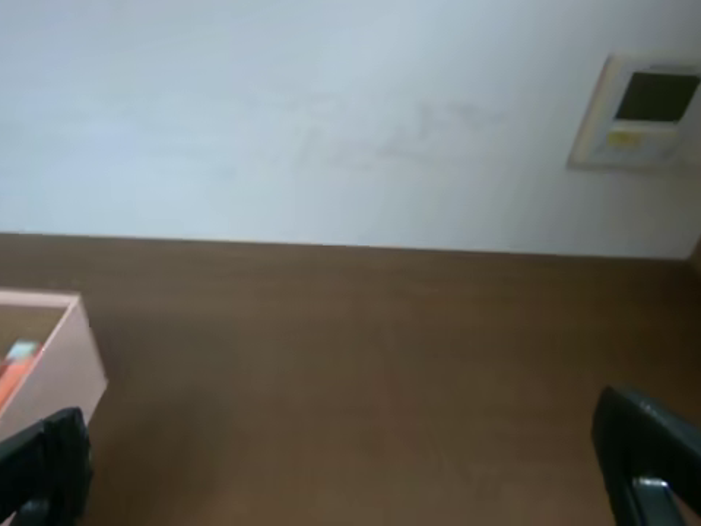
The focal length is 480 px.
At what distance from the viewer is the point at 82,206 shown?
57.4 centimetres

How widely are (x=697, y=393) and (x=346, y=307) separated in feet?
1.16

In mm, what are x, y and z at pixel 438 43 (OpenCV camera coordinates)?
(91, -228, 496)

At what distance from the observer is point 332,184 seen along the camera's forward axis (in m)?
0.58

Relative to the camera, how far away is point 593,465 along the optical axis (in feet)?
1.32

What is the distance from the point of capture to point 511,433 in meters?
0.42

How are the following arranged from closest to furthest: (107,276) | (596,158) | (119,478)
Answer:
(119,478)
(107,276)
(596,158)

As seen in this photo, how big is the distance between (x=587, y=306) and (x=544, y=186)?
15.4 centimetres

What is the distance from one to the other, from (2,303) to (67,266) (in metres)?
0.19

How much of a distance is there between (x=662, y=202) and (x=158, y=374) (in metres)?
0.64

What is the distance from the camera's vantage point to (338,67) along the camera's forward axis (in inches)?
19.78

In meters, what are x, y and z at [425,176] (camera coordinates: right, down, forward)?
(0.090, -0.106, 0.585)

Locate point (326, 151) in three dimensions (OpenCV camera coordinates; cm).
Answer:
(-2.9, -13.1, 55.7)

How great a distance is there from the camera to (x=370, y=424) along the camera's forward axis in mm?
410

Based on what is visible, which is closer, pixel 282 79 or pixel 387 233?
pixel 282 79

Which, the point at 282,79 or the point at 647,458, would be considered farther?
the point at 282,79

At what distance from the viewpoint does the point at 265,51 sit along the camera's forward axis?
0.49m

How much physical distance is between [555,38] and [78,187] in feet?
1.86

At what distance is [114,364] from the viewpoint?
0.43 meters

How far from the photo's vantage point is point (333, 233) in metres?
0.62

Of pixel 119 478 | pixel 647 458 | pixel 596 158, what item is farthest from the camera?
pixel 596 158

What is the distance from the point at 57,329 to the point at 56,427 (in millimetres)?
287
